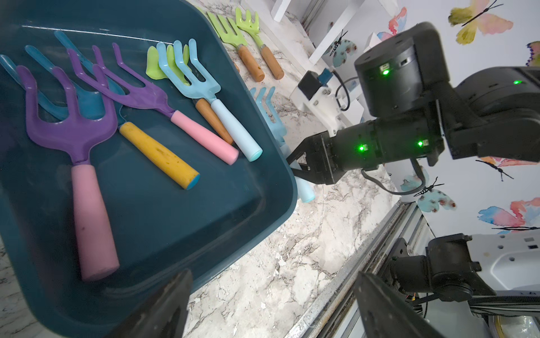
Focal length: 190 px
- Were the dark teal storage box at (x=177, y=229) exchanged with an item placed at the very middle of the picture, in which direction, right or left, would the item be carried?
A. left B. right
- A
- Holding the pink handle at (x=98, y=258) still, which way must the gripper be shifted, right or left as the camera sees it, to end up at the pink handle?
A. left B. right
- A
- If someone looks at this photo as it is, which side, right or left, should they search for the pink handle?
A. left B. right
- A
